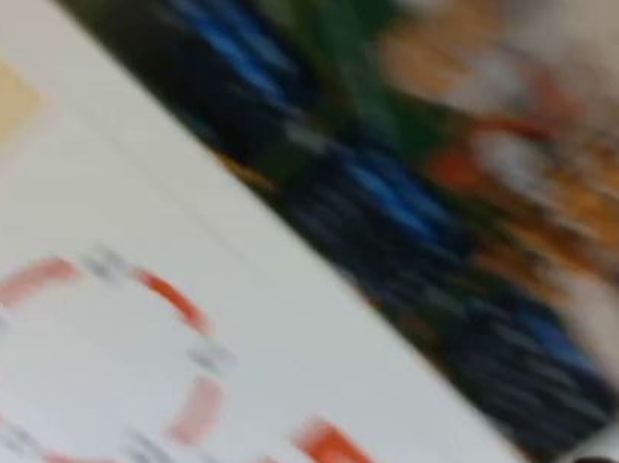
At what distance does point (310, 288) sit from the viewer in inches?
5.89

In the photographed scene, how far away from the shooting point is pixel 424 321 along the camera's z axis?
0.152m

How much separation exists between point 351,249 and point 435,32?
36mm

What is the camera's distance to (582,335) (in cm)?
15.3

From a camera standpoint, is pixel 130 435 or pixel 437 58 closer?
pixel 437 58

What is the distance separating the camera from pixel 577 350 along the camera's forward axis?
6.05 inches

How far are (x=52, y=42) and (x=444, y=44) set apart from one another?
0.058 m

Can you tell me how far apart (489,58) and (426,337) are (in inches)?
1.81

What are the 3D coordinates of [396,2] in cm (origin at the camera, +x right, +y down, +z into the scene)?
(1.2, -3.3, 13.6)

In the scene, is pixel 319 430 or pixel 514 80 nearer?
pixel 514 80

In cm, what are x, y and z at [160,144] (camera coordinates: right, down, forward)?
(-2.3, -1.3, 14.1)

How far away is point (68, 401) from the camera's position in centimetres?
15.6

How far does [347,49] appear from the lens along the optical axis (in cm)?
13.8

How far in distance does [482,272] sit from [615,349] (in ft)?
0.086

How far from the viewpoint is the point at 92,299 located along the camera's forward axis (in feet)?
0.492

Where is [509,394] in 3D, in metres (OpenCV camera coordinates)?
(0.034, 0.028, 0.156)

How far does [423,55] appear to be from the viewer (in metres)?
0.138

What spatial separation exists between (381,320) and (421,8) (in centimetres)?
5.0

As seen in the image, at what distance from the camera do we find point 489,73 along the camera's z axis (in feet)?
0.454
